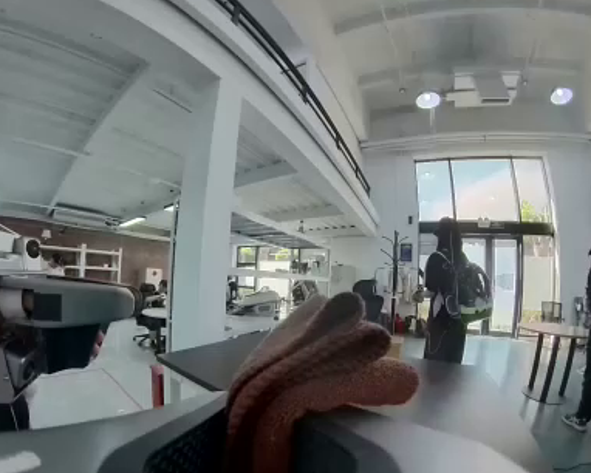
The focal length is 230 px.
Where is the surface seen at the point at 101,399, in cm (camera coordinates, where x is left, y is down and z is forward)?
(194.7, 160.0, 149.5)

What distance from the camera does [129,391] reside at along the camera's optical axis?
1.781 metres

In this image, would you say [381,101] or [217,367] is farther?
[381,101]

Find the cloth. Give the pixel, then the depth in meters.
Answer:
[302, 371], 0.071 meters

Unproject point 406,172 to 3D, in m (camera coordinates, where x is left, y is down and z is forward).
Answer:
(-2.956, -1.759, 6.141)

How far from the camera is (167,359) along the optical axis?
717 mm

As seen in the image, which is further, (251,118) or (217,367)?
(251,118)

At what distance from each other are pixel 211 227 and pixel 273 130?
1.249 meters

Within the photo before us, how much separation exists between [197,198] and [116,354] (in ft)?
10.624

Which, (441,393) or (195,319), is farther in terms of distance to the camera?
(195,319)

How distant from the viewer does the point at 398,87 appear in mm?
5155

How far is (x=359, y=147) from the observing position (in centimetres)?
621.4

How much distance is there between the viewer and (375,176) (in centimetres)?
638.4

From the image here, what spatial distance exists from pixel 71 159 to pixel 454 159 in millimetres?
8046

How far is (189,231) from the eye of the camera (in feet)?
4.078

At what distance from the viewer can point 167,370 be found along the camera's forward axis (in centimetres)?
68.5

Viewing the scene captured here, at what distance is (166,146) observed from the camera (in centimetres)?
250.8

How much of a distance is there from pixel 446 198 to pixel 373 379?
7067 mm
